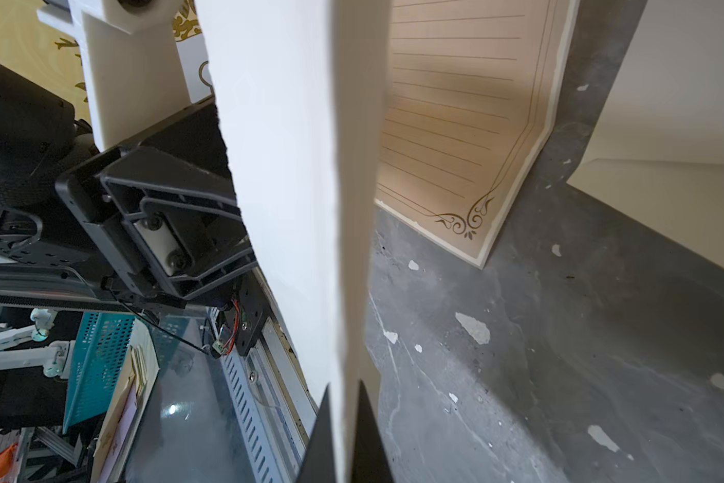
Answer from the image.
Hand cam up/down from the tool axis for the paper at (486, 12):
up
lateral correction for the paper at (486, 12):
4.0 inches to the right
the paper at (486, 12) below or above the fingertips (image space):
above
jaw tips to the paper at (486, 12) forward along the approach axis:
8.2 inches
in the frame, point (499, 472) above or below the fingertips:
below
